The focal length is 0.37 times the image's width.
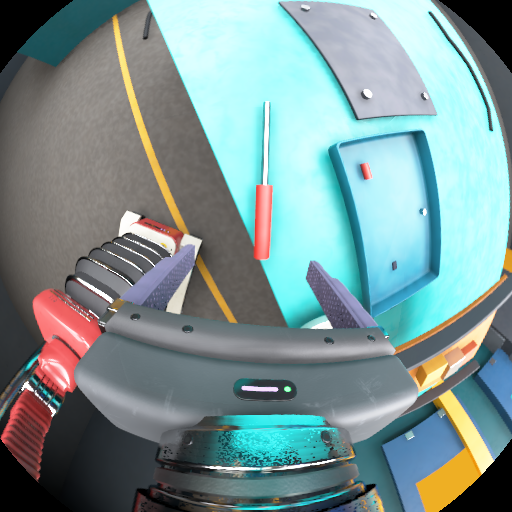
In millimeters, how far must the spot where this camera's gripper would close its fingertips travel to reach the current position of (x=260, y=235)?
54

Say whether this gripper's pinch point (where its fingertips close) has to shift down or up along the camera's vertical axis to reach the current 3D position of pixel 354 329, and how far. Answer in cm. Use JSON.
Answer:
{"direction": "down", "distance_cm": 2.9}

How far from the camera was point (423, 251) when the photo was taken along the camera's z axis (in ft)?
0.933

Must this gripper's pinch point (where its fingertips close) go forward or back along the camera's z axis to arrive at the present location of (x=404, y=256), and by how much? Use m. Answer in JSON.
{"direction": "forward", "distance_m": 0.078}

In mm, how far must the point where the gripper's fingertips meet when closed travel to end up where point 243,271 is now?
960

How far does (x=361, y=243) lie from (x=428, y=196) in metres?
0.199

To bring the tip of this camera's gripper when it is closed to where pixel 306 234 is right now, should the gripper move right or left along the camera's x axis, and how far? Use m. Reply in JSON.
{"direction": "right", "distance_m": 0.079}

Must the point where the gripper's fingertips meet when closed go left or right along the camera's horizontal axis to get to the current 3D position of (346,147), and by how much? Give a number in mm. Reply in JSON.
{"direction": "right", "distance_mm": 137}

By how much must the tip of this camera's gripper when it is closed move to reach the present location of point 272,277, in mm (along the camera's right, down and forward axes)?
(30, 26, 85)

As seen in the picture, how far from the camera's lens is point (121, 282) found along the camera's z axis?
0.515 metres

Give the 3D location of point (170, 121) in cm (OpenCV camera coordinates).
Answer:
(-50.1, -78.8, 83.5)

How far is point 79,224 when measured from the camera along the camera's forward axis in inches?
39.49

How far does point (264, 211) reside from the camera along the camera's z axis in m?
0.237

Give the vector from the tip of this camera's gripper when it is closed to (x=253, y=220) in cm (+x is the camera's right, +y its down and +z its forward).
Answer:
(0.1, -5.7, 5.5)

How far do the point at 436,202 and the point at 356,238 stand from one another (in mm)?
197

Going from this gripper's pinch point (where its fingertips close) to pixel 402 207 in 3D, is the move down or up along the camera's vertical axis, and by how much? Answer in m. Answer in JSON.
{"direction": "up", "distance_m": 0.092}

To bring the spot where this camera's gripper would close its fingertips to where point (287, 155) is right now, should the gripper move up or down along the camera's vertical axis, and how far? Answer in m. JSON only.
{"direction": "up", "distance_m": 0.145}

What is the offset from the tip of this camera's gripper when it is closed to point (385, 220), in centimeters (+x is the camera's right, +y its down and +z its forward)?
(22.1, -6.7, 5.4)

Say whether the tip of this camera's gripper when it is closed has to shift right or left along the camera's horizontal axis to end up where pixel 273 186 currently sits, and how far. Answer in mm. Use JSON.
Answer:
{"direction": "right", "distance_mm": 28}

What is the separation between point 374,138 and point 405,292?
294 millimetres
